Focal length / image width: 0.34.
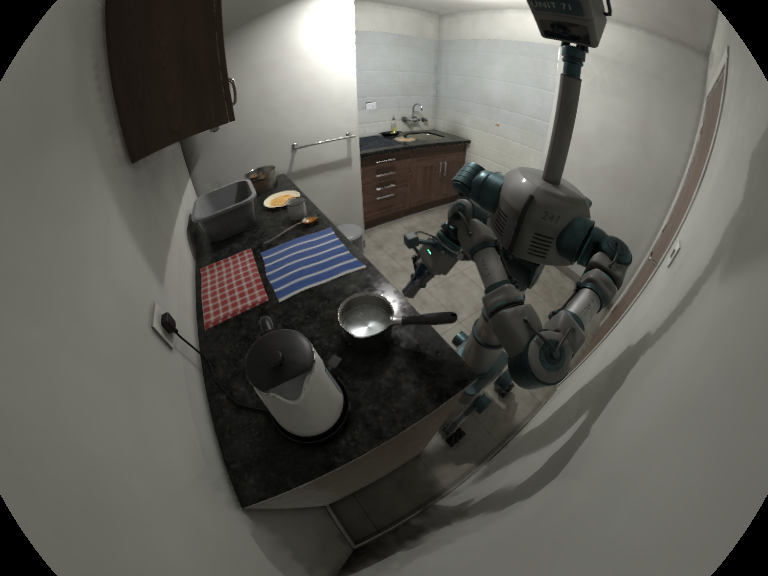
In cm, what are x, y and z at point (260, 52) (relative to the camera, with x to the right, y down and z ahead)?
(-73.6, -140.3, 99.1)

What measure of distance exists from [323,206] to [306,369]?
1.811 meters

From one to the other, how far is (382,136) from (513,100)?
1422 millimetres

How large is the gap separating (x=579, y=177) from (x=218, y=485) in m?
2.748

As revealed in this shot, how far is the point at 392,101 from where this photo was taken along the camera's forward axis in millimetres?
2373

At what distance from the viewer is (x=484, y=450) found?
1180 millimetres

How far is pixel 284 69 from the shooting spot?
114.7cm

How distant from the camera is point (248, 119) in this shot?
124.5cm

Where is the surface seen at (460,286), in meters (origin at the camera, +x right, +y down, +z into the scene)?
(0.626, -0.012, 2.090)

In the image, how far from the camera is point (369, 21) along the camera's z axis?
5.296 ft

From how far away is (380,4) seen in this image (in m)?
1.505

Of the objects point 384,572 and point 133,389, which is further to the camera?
point 384,572

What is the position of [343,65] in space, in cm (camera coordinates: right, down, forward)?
(-27.3, -150.0, 131.1)

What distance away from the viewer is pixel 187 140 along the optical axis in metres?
1.093

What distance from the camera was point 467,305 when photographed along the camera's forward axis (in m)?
1.942

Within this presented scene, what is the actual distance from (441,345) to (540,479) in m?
0.404

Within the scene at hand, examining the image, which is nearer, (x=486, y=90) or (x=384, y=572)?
(x=384, y=572)

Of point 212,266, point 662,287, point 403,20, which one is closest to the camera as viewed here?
point 662,287

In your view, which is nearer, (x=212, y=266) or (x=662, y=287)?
(x=662, y=287)

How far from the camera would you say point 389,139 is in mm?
2383

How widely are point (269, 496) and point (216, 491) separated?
0.110 metres

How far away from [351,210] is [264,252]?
132.1 cm

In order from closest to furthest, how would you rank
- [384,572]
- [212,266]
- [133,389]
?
[133,389], [384,572], [212,266]
